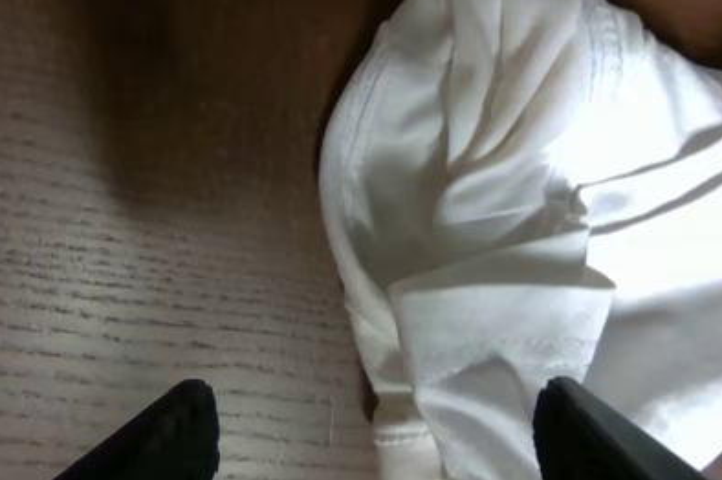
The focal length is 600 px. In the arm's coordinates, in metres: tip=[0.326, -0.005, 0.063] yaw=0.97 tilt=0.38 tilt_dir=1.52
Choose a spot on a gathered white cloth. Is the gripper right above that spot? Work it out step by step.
Gathered white cloth: at (627, 218)
Spot straight below the gripper: (286, 254)
Error right in the image: about 0.088 m
Error up in the image: about 0.012 m
Image right, in the arm's axes = (cos(yaw), sin(yaw)) = (cos(0.97), sin(0.97)) = (0.565, 0.825)
Image up, in the arm's axes = (-sin(yaw), cos(yaw)) = (-0.825, 0.565)
Move = error right * image right + error up * image up = 0.088 * (0.565, 0.825) + 0.012 * (-0.825, 0.565) = (0.040, 0.079) m
Goal = tip + move = (0.326, -0.005) + (0.040, 0.079) = (0.366, 0.074) m
Length of the move = sqrt(0.040^2 + 0.079^2) = 0.089 m
Lined up (within 0.02 m)? 0.089 >= 0.02, so no
